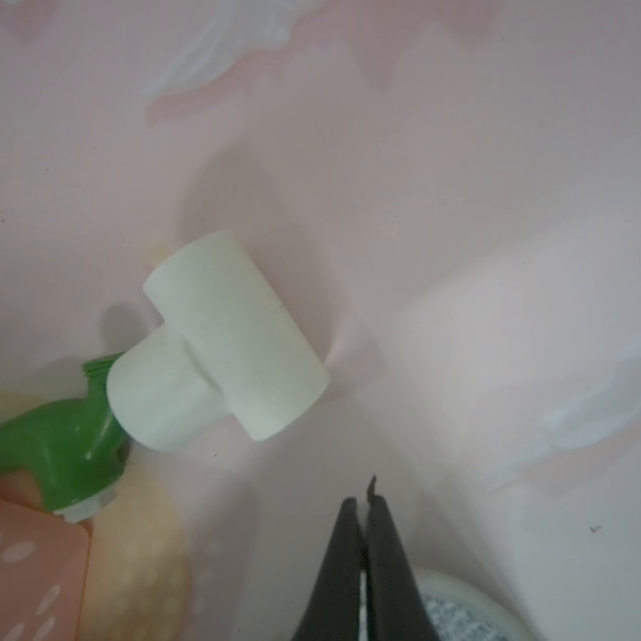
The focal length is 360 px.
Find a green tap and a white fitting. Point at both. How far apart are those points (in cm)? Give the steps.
Green tap: pixel (67, 442), depth ~ 13.8 cm
White fitting: pixel (227, 359), depth ~ 11.2 cm
Gap in the image plane ~ 7.9 cm
Depth gap = 13.8 - 11.2 = 2.6 cm
Total distance = sqrt(gap in the image plane**2 + depth gap**2) = sqrt(7.9**2 + 2.6**2) = 8.3 cm
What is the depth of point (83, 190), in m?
0.148
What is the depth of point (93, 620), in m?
0.175
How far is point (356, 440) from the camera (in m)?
0.153
